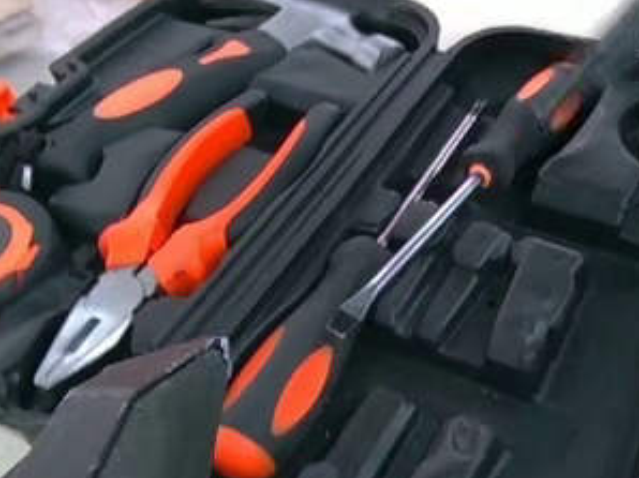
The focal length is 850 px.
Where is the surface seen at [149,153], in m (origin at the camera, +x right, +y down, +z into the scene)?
(-0.064, -0.032, 0.338)

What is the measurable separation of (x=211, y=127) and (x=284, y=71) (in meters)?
0.048

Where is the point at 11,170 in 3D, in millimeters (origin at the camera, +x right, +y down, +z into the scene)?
(-115, -25, 343)

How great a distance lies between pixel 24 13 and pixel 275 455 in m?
0.295

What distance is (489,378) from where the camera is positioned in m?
0.254

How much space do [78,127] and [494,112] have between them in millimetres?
165

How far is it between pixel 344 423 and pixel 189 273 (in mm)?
75

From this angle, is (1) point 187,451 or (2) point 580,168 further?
(2) point 580,168

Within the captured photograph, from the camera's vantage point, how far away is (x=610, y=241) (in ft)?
0.955

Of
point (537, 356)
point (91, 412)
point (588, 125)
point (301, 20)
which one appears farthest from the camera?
point (301, 20)

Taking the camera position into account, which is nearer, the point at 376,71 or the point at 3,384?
the point at 3,384

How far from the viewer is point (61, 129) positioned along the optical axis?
1.166ft

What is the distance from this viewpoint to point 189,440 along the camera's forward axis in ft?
0.298

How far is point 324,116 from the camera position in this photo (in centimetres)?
33.2

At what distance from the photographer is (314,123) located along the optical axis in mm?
329

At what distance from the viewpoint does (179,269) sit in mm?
287

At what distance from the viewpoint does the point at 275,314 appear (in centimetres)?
27.2

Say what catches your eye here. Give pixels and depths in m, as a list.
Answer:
- hammer (198, 54): 0.379 m
